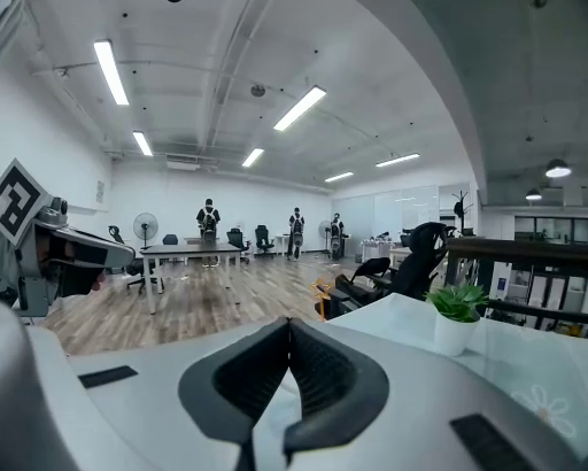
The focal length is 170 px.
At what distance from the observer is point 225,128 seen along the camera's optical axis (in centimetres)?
376.2

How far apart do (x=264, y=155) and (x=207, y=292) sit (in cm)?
461.2

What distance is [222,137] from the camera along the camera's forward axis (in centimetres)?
416.7

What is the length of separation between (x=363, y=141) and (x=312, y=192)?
8.888 feet

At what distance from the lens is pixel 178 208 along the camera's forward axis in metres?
4.650

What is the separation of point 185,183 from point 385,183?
621.8cm

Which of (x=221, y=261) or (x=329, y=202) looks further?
(x=329, y=202)

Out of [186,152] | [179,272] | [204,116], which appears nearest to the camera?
[204,116]

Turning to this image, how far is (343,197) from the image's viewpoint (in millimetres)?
5977

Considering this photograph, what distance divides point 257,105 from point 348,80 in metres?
1.834

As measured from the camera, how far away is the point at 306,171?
20.780 ft

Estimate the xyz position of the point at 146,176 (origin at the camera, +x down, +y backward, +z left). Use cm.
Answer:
(-176.9, -412.7, 444.0)

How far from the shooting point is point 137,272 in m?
2.211

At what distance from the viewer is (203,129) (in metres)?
3.288

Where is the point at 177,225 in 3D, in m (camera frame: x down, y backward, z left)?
(-0.287, -4.654, 3.513)

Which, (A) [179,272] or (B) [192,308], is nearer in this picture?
(B) [192,308]

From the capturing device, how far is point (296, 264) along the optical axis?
484.4 centimetres
